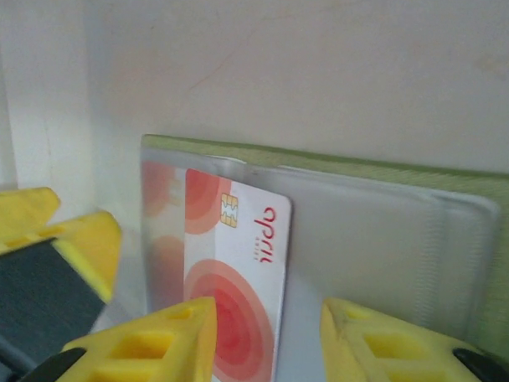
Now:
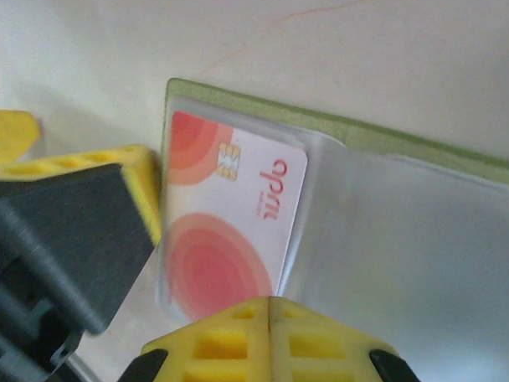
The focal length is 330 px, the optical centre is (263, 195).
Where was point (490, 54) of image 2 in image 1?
[279, 78]
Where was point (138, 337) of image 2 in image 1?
hidden
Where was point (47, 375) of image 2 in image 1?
moved
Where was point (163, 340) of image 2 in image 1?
on the gripper
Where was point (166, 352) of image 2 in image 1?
on the gripper
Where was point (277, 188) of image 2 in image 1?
moved
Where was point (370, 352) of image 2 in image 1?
on the gripper
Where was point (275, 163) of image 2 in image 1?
moved
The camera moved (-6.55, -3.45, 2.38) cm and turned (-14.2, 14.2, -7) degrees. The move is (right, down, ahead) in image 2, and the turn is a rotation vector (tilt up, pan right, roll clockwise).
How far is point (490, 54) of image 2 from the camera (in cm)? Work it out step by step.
Match in image 1: (279, 78)
Lens distortion: small
With the camera's turn undone = (279, 78) rotated by (14.2, -14.2, 7) degrees = (215, -30)
Disparity in x = 215 - 490 = -275 px
Pixels from centre = 215 - 263 = -48 px
Depth = (focal length · move right - pixels from centre · move ahead) / disparity = (330 · (-6.55) - (-48) · 2.38) / (-275) = (-2161.5 - (-114.24)) / (-275) = -2047.26 / (-275) = 7.4 cm
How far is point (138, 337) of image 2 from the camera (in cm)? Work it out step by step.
Match in image 1: hidden, so can't triangulate
Depth by eye ≈ 18.9 cm
